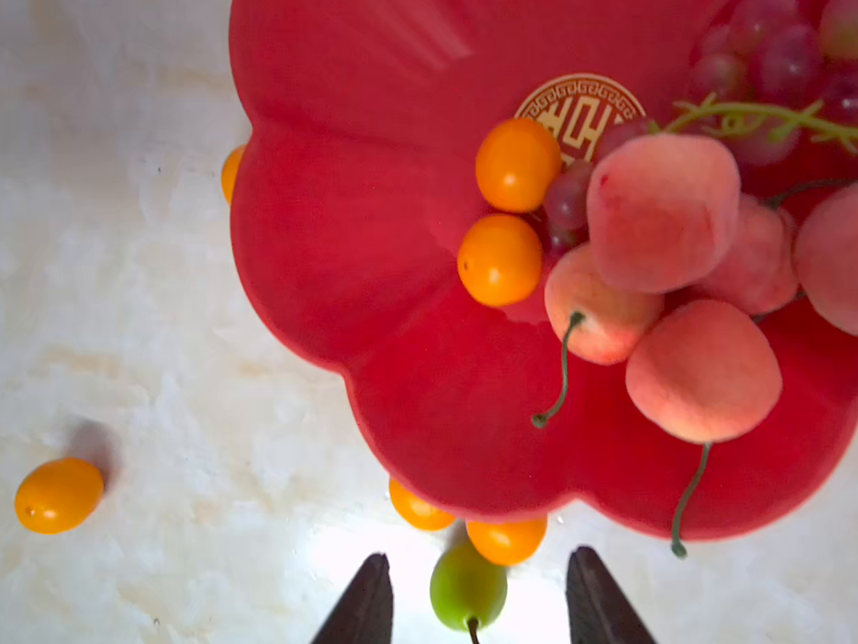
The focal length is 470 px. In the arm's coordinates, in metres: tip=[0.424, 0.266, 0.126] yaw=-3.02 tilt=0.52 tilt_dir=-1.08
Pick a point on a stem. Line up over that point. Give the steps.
Stem: pixel (541, 419)
Spot straight below the gripper: (513, 469)
Gap right in the image ≈ 0.009 m
Gap up in the image ≈ 0.015 m
Image right, in the arm's axes = (cos(yaw), sin(yaw)) = (cos(-3.02), sin(-3.02)) = (-0.993, -0.121)
Image up, in the arm's axes = (-sin(yaw), cos(yaw)) = (0.121, -0.993)
Move = gap right × image right + gap up × image up = 0.009 × (-0.993, -0.121) + 0.015 × (0.121, -0.993) = (-0.007, -0.016) m
Goal = tip + move = (0.424, 0.266) + (-0.007, -0.016) = (0.417, 0.250) m
Length of the move = √((-0.007)² + (-0.016)²) = 0.017 m
Lined up before moving (within 0.02 m)? 0.017 < 0.02, so yes
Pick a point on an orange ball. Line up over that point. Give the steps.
Orange ball: pixel (518, 165)
Spot straight below the gripper: (513, 469)
Gap right in the image ≈ 0.000 m
Gap up in the image ≈ 0.100 m
Image right, in the arm's axes = (cos(yaw), sin(yaw)) = (cos(-3.02), sin(-3.02)) = (-0.993, -0.121)
Image up, in the arm's axes = (-sin(yaw), cos(yaw)) = (0.121, -0.993)
Move = gap right × image right + gap up × image up = 0.000 × (-0.993, -0.121) + 0.100 × (0.121, -0.993) = (0.012, -0.099) m
Goal = tip + move = (0.424, 0.266) + (0.012, -0.099) = (0.436, 0.167) m
Length of the move = √(0.012² + (-0.099)²) = 0.100 m
Lined up before moving (within 0.02 m)? 0.100 ≥ 0.02, so no
